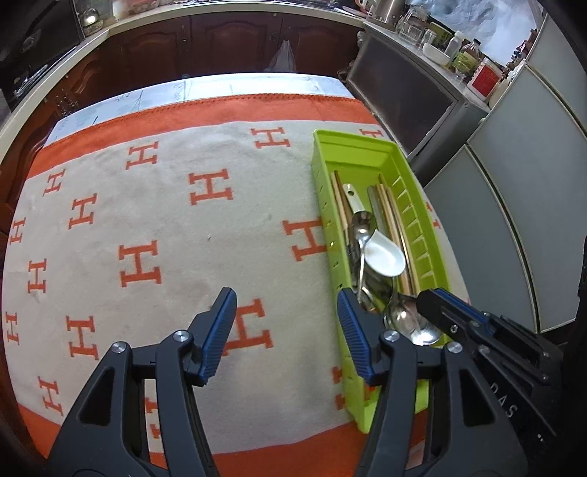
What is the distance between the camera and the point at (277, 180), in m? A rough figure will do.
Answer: approx. 0.25 metres
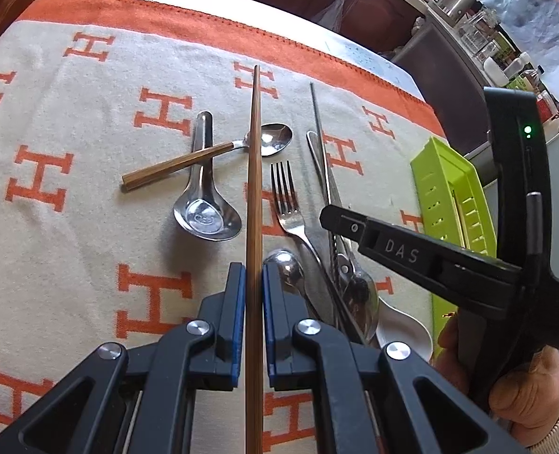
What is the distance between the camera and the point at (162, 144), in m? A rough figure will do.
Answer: approx. 0.20 metres
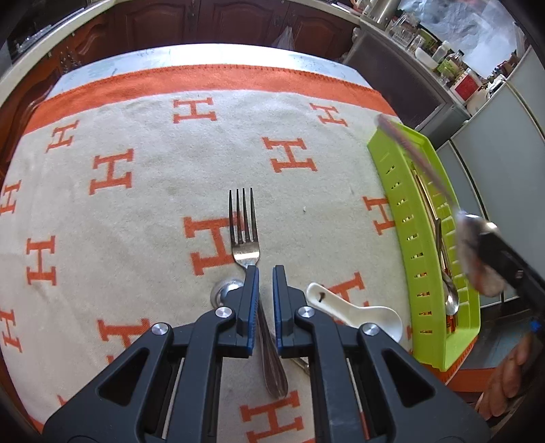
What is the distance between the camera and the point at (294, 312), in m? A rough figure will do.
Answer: approx. 0.08 metres
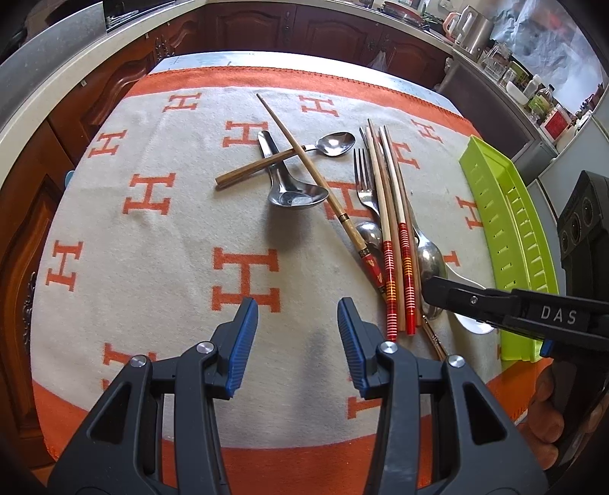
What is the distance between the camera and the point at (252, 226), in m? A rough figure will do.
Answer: approx. 0.17 metres
